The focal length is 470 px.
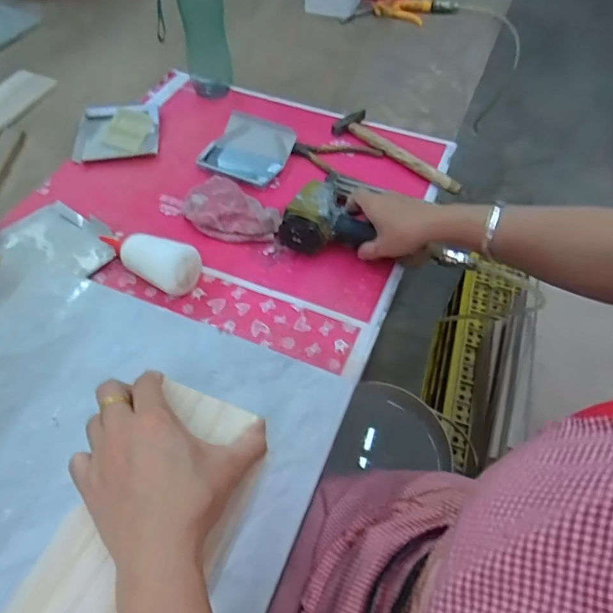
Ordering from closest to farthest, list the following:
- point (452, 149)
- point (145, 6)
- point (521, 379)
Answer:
1. point (521, 379)
2. point (452, 149)
3. point (145, 6)

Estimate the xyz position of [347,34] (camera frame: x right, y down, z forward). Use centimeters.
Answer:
(8.9, -59.4, 103.1)

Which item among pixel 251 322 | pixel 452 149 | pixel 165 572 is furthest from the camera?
pixel 452 149

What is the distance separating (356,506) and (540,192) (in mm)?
1617

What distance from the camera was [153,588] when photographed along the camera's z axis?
245 mm

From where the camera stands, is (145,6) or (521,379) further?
(145,6)

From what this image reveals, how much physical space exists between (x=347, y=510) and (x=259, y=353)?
20.7cm

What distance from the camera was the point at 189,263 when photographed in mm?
579

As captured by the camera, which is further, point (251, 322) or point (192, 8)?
point (192, 8)

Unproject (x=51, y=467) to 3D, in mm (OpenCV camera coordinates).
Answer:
(-253, 160, 459)

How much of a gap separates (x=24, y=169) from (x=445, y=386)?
0.857 metres

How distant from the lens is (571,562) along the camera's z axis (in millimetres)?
211

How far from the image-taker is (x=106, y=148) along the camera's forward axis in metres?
0.783

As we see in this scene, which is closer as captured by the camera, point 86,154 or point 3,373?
point 3,373

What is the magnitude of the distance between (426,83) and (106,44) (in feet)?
2.151

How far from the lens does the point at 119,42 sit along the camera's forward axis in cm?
96.5

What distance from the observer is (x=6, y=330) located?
539 mm

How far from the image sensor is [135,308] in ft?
1.857

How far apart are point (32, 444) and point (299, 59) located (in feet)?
2.747

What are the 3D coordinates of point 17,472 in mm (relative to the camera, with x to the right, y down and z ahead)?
(-287, 165, 457)

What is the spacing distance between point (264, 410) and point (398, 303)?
3.204ft

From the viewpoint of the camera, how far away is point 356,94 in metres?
0.882

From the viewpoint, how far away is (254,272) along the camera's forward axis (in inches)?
24.61
